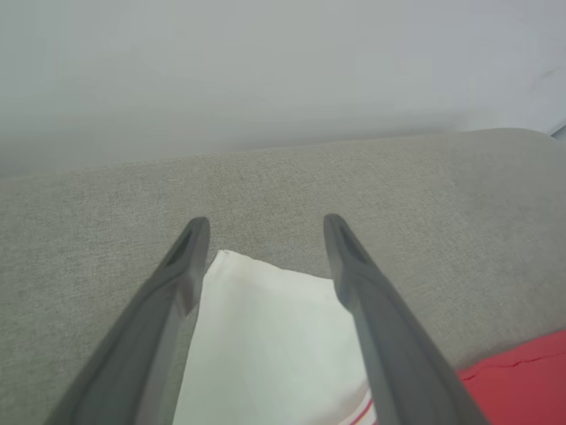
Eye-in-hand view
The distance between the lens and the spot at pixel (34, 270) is 0.190m.
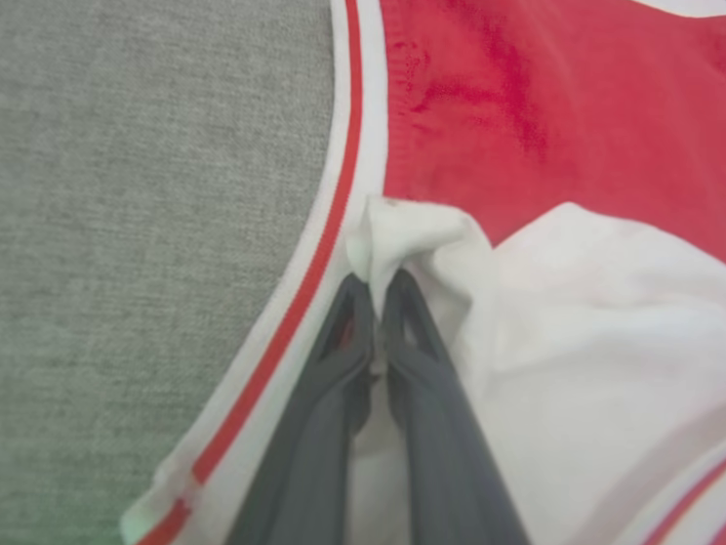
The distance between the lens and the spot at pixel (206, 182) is 0.120m.
